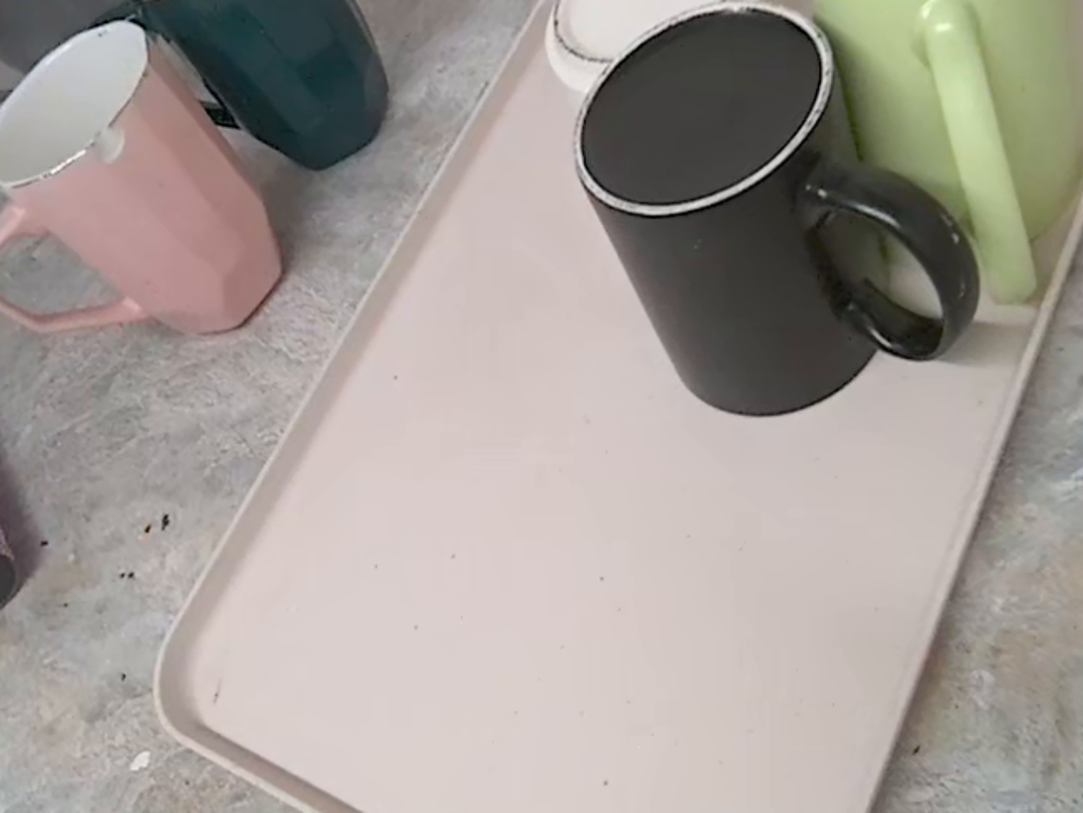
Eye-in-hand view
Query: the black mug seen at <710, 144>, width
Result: 3 in
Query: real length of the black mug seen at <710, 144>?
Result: 5 in
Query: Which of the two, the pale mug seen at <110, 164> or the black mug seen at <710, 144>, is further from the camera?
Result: the pale mug
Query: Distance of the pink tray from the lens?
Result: 15 in
